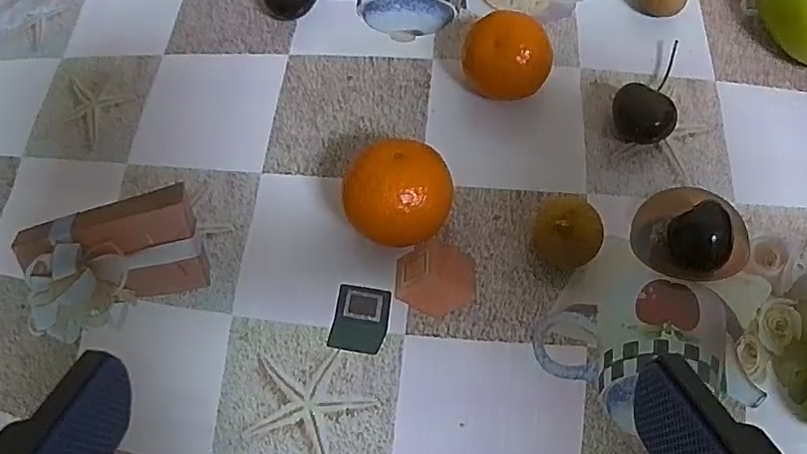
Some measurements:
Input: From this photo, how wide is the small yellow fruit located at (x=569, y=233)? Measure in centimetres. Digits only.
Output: 2.6
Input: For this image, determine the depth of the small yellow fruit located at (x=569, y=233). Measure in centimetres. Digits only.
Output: 20.9
